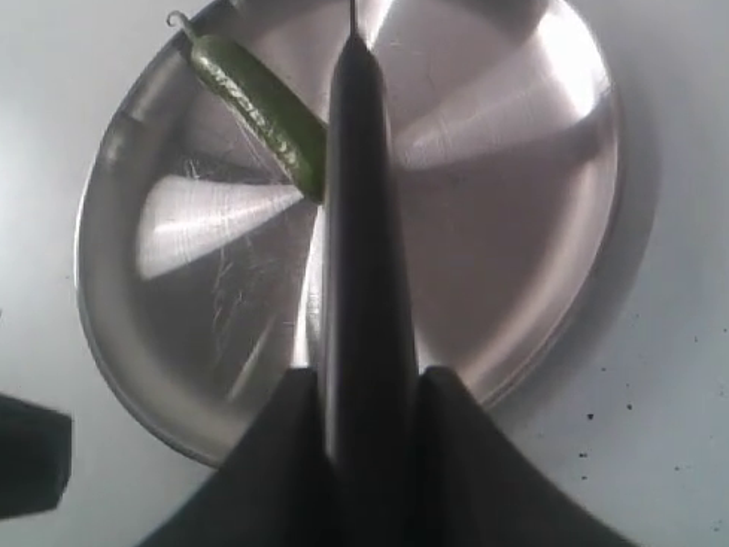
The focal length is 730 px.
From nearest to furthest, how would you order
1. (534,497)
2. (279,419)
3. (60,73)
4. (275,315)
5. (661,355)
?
(534,497) < (279,419) < (661,355) < (275,315) < (60,73)

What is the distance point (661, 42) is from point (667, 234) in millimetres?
88

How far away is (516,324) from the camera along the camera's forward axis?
0.928 ft

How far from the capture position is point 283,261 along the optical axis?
1.092 feet

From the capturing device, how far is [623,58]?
12.26 inches

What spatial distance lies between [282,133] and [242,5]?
0.362ft

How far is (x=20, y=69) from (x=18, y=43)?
0.023m

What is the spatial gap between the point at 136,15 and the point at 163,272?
0.597 ft

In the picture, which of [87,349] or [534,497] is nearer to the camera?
[534,497]

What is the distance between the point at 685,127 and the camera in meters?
0.290

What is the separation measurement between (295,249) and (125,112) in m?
0.137

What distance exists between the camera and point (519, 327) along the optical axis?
282 millimetres

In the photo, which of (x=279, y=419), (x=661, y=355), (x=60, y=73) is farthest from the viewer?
(x=60, y=73)

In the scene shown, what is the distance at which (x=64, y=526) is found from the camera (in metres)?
0.329

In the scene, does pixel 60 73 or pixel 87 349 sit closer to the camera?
pixel 87 349

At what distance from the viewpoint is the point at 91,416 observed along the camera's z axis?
0.345m

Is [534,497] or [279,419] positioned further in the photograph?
[279,419]

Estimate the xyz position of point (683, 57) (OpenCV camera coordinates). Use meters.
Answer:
(0.131, -0.089, 0.301)

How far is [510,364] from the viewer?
27.8 cm

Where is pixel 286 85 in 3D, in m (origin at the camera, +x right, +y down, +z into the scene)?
(-0.040, -0.096, 0.372)

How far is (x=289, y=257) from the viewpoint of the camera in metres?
0.332

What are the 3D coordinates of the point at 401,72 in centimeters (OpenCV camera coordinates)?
(1.8, -9.6, 34.7)

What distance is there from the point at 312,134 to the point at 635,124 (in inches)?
5.37
